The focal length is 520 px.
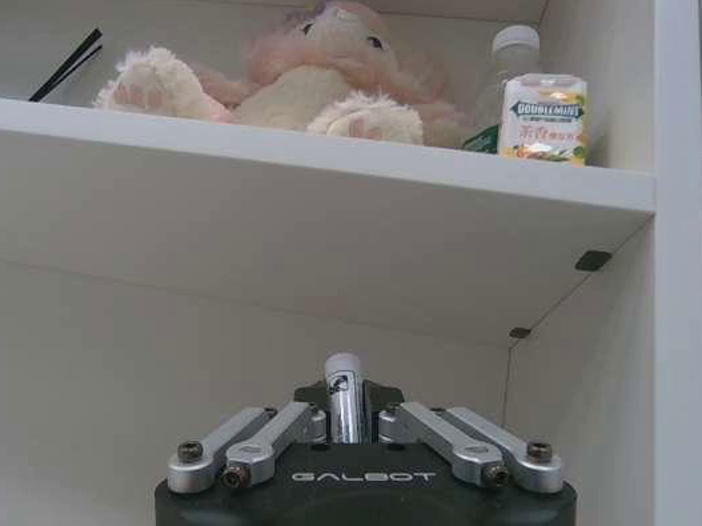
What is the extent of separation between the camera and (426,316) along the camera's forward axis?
0.373 m

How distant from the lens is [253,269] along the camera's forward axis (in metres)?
0.349

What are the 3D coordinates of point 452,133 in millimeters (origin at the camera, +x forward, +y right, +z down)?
(373, 71, -91)

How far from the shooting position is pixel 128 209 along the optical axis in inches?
11.58

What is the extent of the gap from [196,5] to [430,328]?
0.441 metres

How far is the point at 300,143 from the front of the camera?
8.68 inches

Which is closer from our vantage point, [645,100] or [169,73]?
[645,100]

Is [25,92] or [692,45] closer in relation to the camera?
[692,45]

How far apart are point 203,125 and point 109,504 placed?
0.315 metres

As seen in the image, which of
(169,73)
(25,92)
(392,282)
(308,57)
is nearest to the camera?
(169,73)

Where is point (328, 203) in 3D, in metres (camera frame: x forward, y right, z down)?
(0.242, -0.011, -0.028)

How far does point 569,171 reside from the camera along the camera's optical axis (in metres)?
0.209

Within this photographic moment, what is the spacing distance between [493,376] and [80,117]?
1.086ft

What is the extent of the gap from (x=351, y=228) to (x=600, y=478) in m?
0.153

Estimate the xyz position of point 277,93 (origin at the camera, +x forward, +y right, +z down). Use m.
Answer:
(0.380, -0.054, -0.124)

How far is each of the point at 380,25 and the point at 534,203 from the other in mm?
289

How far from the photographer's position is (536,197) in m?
0.208

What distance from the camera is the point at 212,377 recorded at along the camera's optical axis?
0.416m

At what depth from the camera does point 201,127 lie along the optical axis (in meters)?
0.226

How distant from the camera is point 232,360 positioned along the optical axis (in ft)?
1.381

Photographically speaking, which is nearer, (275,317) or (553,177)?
(553,177)

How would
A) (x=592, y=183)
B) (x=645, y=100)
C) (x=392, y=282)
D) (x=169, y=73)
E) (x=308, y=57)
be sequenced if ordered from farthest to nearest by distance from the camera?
(x=308, y=57)
(x=392, y=282)
(x=169, y=73)
(x=645, y=100)
(x=592, y=183)

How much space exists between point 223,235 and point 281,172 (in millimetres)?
93
